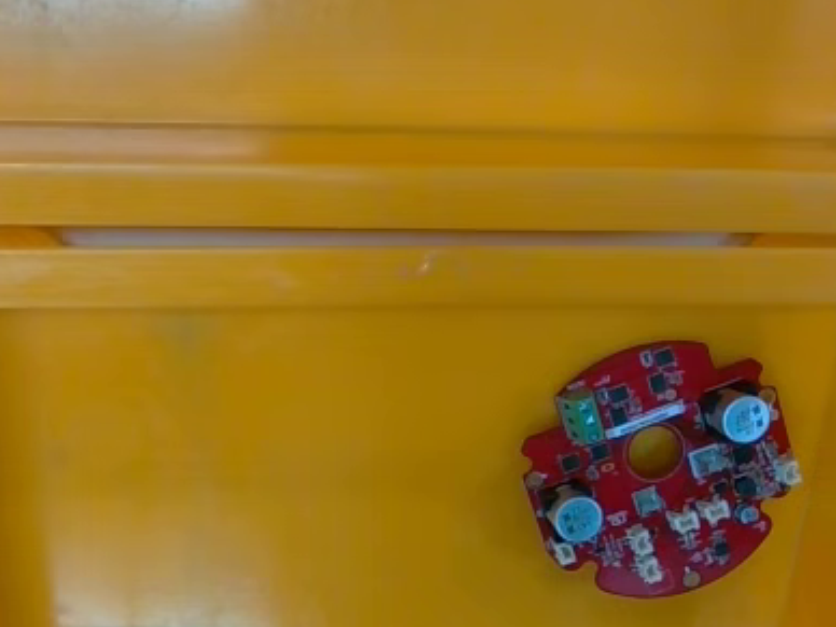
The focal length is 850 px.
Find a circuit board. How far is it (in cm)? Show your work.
Position in the image: (722, 447)
Endpoints: (536, 511), (785, 428)
Apparent size = √((785 - 536)² + (511 - 428)²) = 262 px
Real size ≈ 9.1 cm
Distance = focal length × real size / apparent size = 850 × 9.1 / 262 = 29.5 cm
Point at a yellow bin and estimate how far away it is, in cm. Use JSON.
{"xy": [296, 552], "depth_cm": 30.7}
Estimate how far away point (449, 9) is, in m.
0.24
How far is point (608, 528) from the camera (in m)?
0.30
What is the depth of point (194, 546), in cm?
30.4
